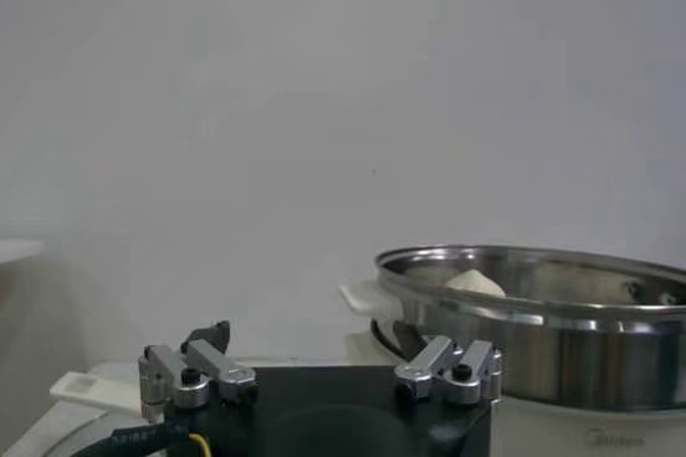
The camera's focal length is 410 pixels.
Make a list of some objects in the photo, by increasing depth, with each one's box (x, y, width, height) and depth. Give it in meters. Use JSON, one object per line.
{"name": "stainless steel pot", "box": [343, 246, 343, 165], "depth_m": 0.269}
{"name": "white plastic handle", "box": [338, 279, 66, 41], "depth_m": 0.374}
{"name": "white plastic handle", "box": [50, 371, 92, 46], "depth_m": 0.421}

